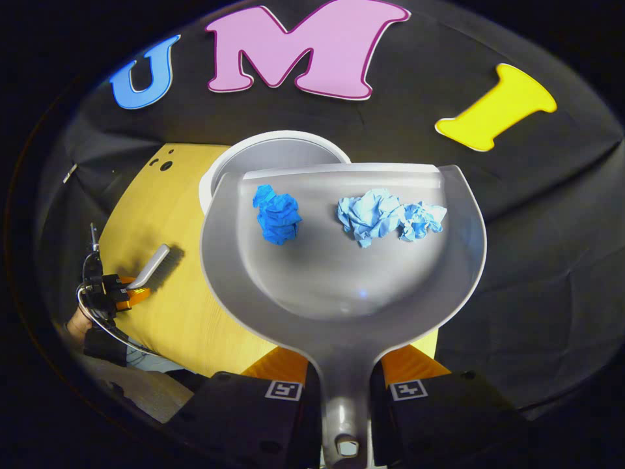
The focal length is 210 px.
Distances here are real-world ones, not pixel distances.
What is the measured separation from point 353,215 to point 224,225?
11.0cm

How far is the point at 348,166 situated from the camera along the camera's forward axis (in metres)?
0.171

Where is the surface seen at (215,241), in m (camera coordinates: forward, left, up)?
(0.153, 0.077, -0.006)

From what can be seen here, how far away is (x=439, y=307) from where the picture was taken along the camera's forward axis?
0.344ft

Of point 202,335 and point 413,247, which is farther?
point 202,335

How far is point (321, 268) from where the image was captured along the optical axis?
0.161m

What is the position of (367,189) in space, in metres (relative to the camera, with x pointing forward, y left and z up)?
(0.171, -0.047, 0.045)

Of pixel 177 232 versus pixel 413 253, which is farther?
pixel 177 232

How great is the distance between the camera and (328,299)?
15.0 cm

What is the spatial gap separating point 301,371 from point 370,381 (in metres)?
0.035

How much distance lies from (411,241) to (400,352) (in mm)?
97

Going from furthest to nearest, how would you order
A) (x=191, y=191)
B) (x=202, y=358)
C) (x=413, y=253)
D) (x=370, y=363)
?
(x=191, y=191) → (x=202, y=358) → (x=413, y=253) → (x=370, y=363)

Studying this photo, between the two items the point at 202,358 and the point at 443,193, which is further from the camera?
the point at 202,358

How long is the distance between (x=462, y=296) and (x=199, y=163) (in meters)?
0.558

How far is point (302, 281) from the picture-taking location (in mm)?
159

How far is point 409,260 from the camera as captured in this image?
148 millimetres

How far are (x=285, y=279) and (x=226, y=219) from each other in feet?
0.257

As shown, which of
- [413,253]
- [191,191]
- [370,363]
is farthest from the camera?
[191,191]

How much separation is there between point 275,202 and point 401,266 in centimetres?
12.0

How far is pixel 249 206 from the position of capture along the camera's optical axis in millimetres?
191

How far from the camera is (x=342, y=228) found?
168 mm

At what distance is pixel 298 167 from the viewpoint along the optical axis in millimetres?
184

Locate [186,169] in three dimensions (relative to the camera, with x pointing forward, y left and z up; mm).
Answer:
(432, 324, 185)
